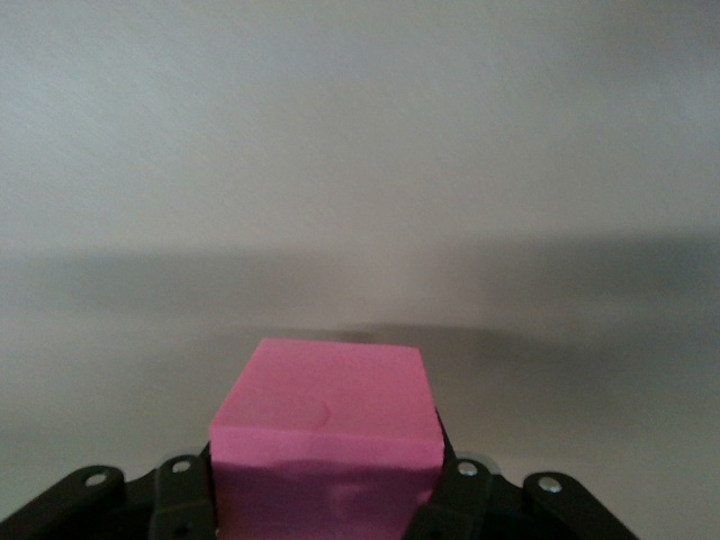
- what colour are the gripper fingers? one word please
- black
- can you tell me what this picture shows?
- a pink block sits between the black fingers of a gripper, against a plain greyish surface with blurry shadows.
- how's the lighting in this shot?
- dim, with soft shadows
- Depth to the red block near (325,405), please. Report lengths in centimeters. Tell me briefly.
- The camera is 12.7 cm from the red block near (325,405).
